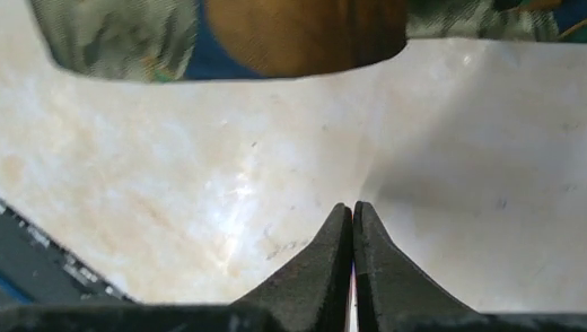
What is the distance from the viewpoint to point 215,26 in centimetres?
8.9

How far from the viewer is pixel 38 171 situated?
255mm

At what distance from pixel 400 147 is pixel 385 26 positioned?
0.177ft

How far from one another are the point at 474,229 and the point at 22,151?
219 millimetres

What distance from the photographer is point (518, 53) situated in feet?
0.37

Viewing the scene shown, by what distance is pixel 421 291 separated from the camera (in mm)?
81

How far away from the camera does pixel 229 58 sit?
0.09m

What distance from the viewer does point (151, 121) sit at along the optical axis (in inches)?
7.73

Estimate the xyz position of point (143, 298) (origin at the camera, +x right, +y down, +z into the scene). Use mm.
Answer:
(-72, 65, 255)

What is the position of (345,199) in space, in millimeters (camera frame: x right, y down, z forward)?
(18, 11, 160)

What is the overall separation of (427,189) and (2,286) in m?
0.29

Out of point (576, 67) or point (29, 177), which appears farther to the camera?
point (29, 177)

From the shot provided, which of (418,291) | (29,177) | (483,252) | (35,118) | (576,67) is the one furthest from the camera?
(29,177)

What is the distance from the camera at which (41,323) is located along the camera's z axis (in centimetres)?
3.6

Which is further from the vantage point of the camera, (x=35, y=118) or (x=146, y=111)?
(x=35, y=118)

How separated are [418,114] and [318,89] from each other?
0.105 ft

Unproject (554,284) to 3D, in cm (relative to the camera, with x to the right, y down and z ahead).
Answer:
(7.5, 3.4, 13.2)

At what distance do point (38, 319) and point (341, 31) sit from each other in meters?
0.07

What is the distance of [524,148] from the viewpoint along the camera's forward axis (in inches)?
4.76

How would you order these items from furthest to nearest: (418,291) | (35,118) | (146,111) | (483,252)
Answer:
(35,118)
(146,111)
(483,252)
(418,291)

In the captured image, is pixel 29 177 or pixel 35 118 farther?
pixel 29 177

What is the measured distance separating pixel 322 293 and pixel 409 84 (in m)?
0.07

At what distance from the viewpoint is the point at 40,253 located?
290 millimetres
